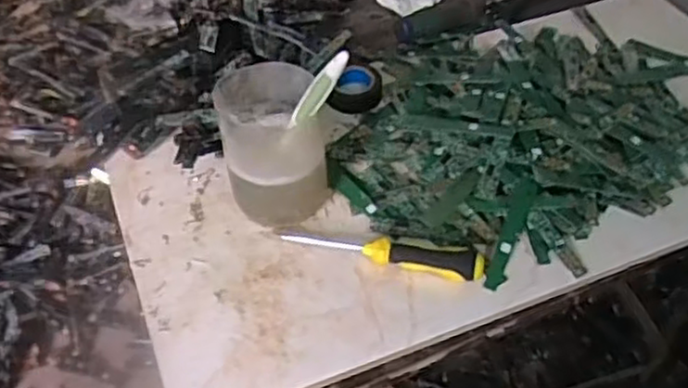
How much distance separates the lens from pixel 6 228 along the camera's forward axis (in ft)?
3.377

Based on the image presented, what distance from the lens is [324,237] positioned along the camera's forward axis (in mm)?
533

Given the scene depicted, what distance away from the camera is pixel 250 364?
18.06 inches

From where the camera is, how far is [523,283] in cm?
50.6

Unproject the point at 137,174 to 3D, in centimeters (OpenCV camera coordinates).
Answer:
(-16.4, -1.5, 57.0)

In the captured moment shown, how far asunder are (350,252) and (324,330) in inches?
2.69

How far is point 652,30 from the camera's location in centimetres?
71.1

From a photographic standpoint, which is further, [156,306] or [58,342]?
[58,342]

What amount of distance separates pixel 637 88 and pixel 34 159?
92.1 centimetres

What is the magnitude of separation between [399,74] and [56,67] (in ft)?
2.796

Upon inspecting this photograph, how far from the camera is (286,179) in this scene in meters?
0.497

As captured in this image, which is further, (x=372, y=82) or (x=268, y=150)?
(x=372, y=82)

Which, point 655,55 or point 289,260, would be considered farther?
point 655,55

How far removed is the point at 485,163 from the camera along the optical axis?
0.542 meters

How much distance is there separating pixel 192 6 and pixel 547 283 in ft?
3.567

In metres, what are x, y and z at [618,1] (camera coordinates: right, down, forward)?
(0.283, -0.198, 0.735)

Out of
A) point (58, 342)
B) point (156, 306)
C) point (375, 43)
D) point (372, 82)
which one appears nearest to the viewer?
point (156, 306)

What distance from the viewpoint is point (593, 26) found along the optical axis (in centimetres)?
69.8

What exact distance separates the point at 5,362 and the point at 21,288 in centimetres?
10.8

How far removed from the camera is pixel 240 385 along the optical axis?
448 millimetres

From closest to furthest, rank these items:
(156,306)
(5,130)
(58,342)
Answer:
(156,306)
(58,342)
(5,130)

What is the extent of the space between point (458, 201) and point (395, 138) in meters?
0.083

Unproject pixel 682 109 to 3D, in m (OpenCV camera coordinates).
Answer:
(0.290, -0.073, 0.612)
